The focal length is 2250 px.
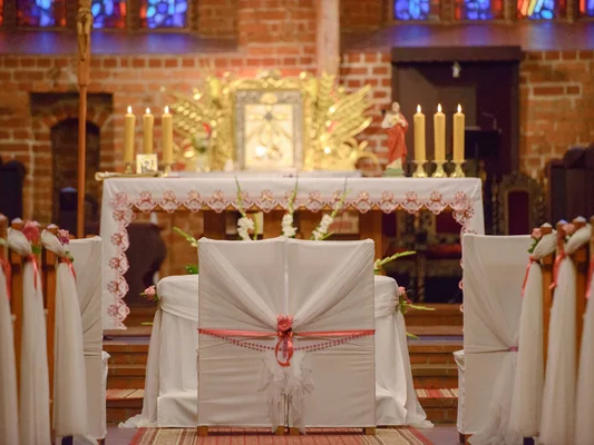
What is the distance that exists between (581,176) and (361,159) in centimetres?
272

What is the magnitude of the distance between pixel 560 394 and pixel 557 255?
34.5 inches

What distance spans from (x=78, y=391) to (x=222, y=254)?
1.47 m

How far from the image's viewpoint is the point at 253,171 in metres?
15.6

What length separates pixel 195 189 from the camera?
13.9 m

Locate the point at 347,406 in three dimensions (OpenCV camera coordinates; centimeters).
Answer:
(24, 89, 1085)

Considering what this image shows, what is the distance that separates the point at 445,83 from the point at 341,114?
11.9ft

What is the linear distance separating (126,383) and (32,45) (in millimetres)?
7813

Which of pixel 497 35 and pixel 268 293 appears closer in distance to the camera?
pixel 268 293

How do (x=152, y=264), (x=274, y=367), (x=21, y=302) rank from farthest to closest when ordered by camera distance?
(x=152, y=264) → (x=274, y=367) → (x=21, y=302)

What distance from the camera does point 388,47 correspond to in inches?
782

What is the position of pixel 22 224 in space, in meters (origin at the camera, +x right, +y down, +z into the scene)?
(-1.11, 0.01, 9.14)

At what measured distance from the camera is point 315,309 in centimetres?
1077

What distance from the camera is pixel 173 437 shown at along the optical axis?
10.8 metres

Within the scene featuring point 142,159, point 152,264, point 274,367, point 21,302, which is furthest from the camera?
point 152,264

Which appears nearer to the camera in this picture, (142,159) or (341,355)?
(341,355)

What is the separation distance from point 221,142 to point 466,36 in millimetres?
4873

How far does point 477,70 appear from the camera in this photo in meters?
20.0

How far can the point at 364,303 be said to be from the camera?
1086 cm

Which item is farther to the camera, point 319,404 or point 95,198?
point 95,198

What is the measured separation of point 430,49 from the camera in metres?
19.7

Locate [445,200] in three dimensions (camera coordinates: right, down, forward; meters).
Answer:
(0.92, -0.13, 13.92)

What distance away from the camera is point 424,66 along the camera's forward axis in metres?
19.9
